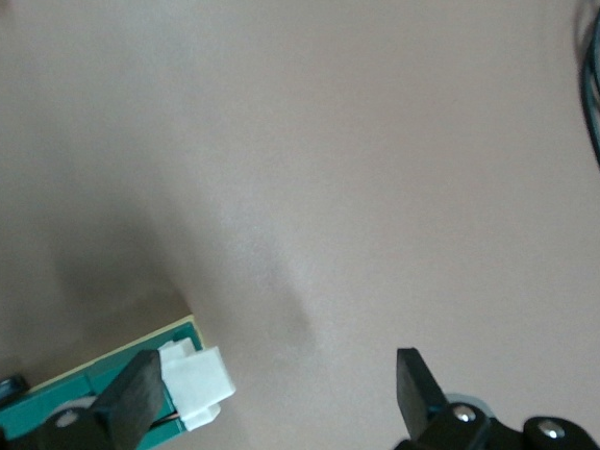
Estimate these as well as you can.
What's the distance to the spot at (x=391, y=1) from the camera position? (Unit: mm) Somewhere near 281 mm.
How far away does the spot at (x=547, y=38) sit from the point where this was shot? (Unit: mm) The depth is 310 mm.
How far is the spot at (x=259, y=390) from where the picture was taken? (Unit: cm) 24.3 cm from the camera.
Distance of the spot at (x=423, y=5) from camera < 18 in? Yes.
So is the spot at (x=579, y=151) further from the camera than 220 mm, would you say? Yes.
